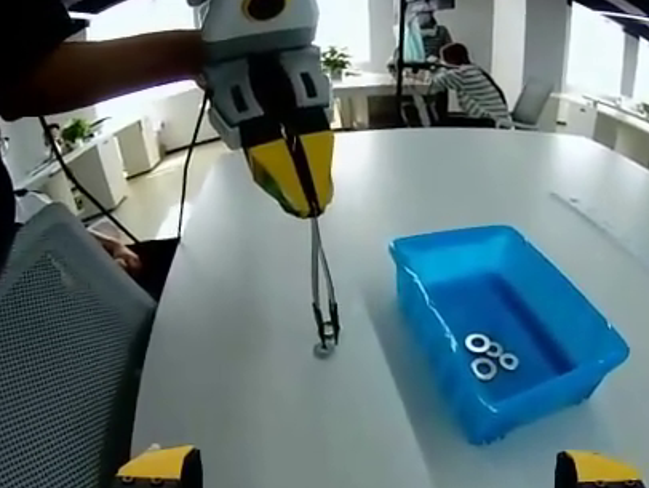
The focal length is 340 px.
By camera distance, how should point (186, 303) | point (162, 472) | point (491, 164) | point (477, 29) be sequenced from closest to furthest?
point (162, 472) < point (186, 303) < point (491, 164) < point (477, 29)

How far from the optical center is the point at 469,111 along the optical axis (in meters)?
2.054

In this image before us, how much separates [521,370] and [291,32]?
11.31 inches

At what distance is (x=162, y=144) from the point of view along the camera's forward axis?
4.149m

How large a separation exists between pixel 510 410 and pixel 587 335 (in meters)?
0.106

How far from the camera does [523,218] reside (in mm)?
397

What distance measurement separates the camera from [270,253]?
377 mm

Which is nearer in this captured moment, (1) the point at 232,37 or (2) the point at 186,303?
(1) the point at 232,37

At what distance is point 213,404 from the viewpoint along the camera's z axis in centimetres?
21.6

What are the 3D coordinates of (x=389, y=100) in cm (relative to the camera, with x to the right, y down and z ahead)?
(49.4, -123.5, 265.2)

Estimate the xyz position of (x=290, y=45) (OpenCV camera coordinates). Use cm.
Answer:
(-2.9, -14.0, 20.8)

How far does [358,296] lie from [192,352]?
6.08 inches

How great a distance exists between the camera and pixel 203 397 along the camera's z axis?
22.1 cm

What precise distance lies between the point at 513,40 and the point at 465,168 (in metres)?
4.050

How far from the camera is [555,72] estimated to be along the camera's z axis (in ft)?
10.513

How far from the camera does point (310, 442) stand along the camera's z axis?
18.3cm

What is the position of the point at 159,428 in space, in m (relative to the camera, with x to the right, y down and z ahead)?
(-0.128, 0.125, 0.200)

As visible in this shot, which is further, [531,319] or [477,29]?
[477,29]

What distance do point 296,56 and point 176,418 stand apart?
0.266 m

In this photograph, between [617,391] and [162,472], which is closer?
[162,472]

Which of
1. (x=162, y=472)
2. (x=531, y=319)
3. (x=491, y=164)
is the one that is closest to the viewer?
(x=162, y=472)

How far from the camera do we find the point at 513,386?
0.191 meters

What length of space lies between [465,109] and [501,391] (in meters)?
2.302
